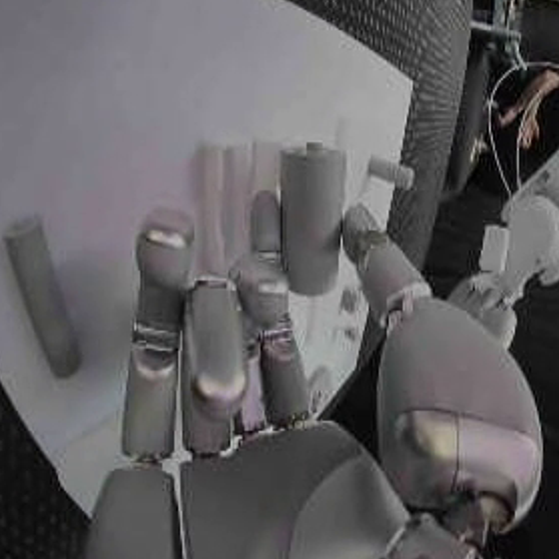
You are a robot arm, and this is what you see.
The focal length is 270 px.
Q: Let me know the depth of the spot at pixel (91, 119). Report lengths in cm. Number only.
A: 7.9
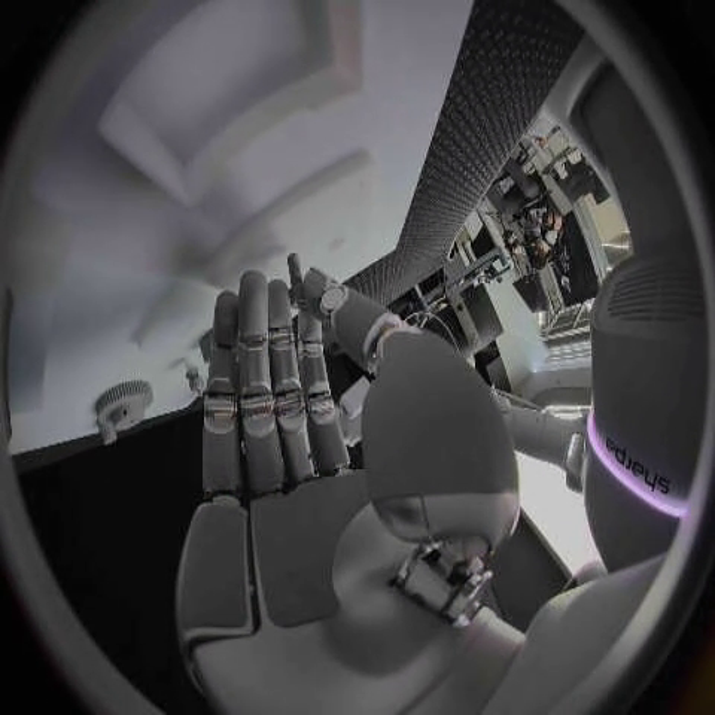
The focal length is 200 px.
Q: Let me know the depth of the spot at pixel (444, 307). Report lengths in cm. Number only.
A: 128.3
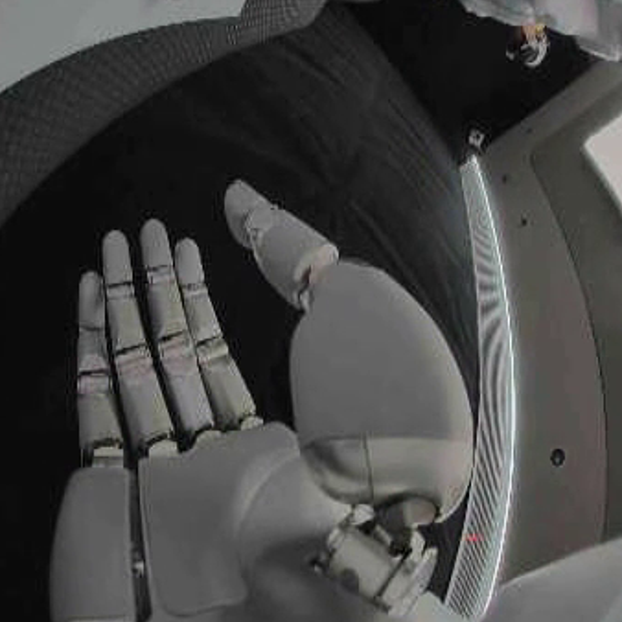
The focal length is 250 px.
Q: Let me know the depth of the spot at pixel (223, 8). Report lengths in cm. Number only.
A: 18.4
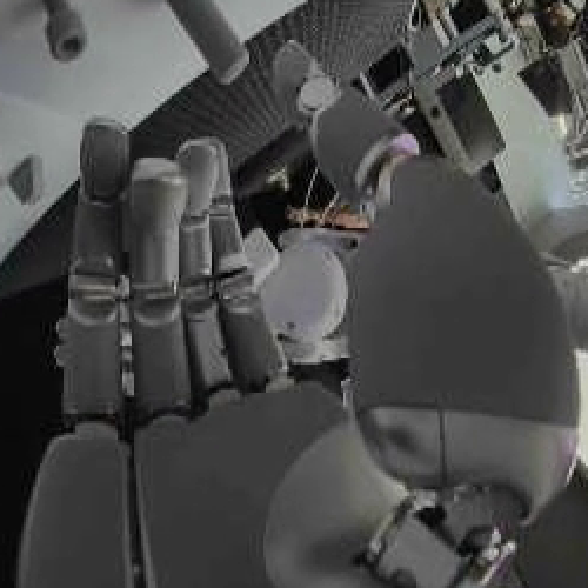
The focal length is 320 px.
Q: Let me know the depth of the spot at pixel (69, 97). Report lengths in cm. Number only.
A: 12.3
